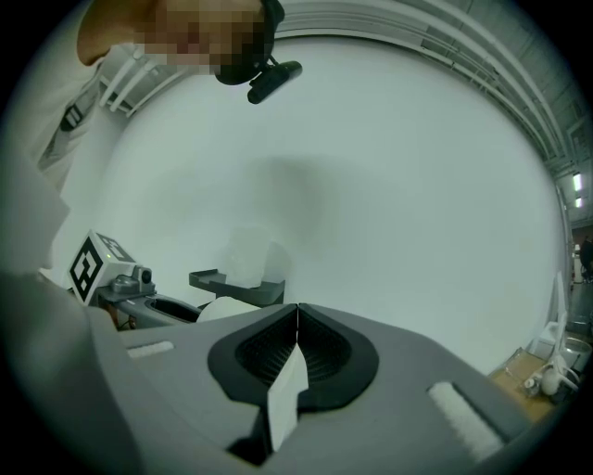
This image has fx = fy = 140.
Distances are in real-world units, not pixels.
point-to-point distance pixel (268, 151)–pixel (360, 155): 23.2 centimetres
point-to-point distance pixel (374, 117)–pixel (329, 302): 51.2 centimetres
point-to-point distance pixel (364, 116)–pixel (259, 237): 44.1 centimetres
